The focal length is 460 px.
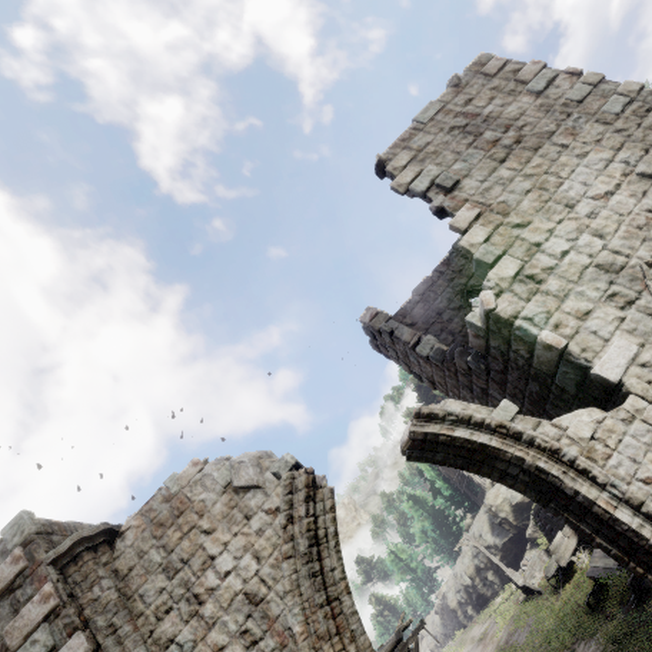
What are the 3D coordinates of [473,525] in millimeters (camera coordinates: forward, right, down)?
(41190, 13435, 17833)

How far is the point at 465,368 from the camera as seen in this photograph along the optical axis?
983 centimetres

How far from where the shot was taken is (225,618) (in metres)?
6.26

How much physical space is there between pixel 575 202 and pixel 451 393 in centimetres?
616

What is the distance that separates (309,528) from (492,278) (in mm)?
4778

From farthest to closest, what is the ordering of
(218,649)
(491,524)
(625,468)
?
(491,524) → (218,649) → (625,468)

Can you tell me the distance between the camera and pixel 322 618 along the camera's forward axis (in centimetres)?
577

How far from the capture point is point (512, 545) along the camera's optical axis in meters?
35.6

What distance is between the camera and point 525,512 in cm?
3432

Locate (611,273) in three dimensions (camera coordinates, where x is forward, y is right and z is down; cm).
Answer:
(694, 450, -83)

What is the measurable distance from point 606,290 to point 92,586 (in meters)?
8.75

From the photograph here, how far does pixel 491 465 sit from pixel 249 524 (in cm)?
355

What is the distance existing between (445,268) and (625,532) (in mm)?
10176

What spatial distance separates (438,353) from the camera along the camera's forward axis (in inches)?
425

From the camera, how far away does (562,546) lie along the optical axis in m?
22.0

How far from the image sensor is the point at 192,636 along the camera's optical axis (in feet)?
20.6

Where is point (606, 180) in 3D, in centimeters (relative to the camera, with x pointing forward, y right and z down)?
(780, 501, -260)

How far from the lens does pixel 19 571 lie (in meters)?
6.98

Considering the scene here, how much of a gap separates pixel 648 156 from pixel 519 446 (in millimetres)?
5792

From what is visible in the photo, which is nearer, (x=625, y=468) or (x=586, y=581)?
(x=625, y=468)

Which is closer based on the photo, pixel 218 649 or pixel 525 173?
pixel 218 649

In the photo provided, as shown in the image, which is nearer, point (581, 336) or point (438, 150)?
point (581, 336)

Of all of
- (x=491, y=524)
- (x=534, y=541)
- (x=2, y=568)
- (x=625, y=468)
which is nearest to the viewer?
(x=625, y=468)
